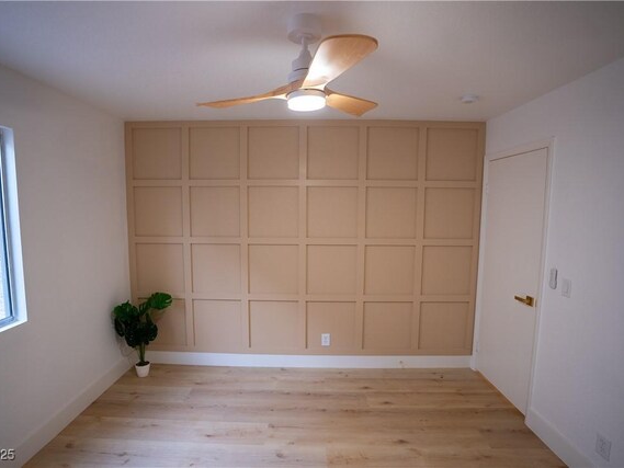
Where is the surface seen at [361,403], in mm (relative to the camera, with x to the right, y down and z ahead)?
(416, 1443, 2503)

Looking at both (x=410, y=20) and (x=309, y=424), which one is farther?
(x=309, y=424)

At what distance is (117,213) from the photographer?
2773mm

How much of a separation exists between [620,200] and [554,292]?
730 millimetres

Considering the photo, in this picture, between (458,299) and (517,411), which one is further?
(458,299)

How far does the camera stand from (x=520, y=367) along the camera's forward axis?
7.98ft

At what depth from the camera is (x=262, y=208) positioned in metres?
2.91

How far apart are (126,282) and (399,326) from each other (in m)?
2.81

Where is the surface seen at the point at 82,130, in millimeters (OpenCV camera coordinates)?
(-1859, -835, 2324)

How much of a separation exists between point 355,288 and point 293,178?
4.19ft

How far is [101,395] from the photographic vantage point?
2506mm

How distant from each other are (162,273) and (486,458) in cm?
305

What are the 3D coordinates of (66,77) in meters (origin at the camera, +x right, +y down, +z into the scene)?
(-1.60, -1.02, 1.87)

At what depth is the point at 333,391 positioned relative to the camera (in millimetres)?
2659

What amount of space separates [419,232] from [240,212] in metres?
1.79

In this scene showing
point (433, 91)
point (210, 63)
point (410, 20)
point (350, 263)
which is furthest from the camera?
point (350, 263)

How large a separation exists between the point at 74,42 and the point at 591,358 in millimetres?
3363

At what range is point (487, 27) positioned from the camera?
1367 millimetres

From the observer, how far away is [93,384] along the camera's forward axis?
243 cm

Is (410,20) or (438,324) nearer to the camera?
(410,20)

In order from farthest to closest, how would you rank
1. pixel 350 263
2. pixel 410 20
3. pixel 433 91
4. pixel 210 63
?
1. pixel 350 263
2. pixel 433 91
3. pixel 210 63
4. pixel 410 20

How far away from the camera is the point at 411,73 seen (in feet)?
6.02

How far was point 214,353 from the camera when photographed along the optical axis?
3032 millimetres
